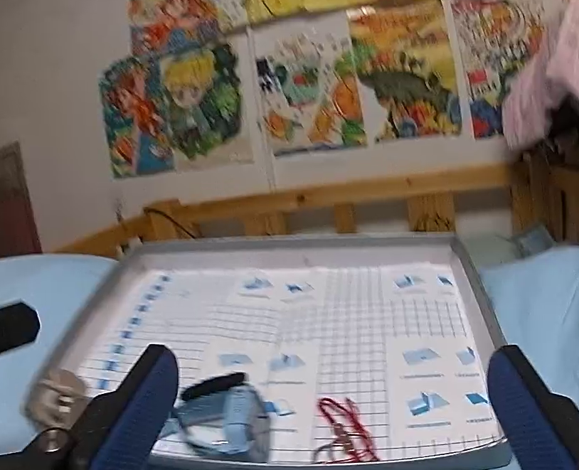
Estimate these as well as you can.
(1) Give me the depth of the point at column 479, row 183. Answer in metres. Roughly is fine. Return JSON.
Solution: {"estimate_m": 1.02}
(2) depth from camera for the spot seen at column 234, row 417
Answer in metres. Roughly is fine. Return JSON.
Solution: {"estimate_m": 0.24}
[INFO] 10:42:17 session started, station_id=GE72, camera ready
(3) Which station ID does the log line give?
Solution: The station ID in the log is GE72.
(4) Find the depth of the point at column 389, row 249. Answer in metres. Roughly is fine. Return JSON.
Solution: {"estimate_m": 0.43}
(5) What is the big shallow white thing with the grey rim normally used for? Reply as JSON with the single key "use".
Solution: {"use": "holding or carrying things"}
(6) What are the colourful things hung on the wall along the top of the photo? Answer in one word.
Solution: Pictures
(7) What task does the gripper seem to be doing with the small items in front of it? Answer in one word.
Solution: Picking
